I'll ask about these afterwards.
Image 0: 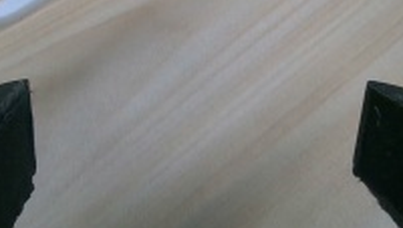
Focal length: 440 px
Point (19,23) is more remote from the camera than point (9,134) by 2.9 inches.
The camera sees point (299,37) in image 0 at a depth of 6.5 inches.
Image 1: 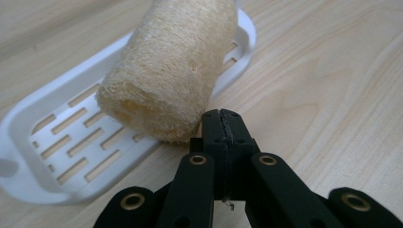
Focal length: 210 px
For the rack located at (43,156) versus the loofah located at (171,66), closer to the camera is the loofah.
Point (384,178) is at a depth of 4.6 inches.
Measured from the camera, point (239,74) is 5.4 inches away.
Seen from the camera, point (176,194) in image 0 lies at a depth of 5.5 inches.
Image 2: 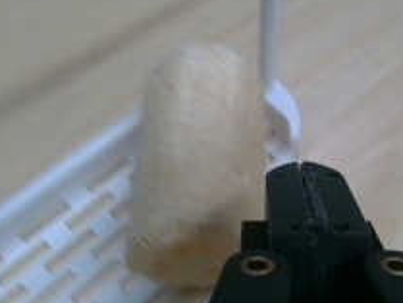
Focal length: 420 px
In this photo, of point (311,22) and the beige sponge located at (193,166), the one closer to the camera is the beige sponge located at (193,166).
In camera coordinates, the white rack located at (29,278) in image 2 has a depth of 6.7 inches.
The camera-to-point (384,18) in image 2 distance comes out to 9.4 inches.
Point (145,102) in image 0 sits 5.9 inches from the camera.
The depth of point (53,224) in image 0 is 5.2 inches.
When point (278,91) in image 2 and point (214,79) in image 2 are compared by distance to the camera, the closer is point (214,79) in image 2.
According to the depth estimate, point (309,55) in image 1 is 5.9 inches from the camera.
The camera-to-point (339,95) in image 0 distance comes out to 6.2 inches.
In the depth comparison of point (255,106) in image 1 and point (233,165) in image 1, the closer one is point (233,165) in image 1.
